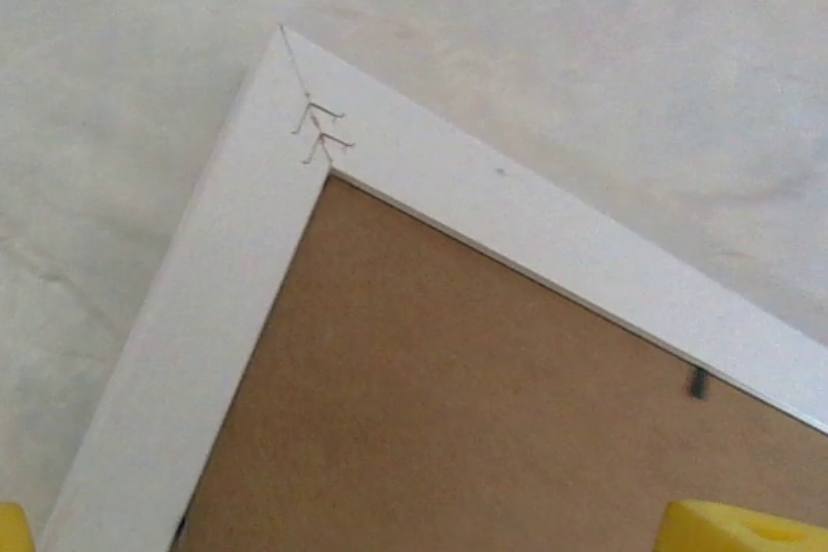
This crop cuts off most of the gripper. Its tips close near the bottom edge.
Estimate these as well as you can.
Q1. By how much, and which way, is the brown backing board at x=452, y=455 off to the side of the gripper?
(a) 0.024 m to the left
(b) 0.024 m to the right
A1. (b)

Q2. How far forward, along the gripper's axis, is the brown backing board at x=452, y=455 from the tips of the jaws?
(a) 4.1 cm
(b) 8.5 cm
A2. (a)

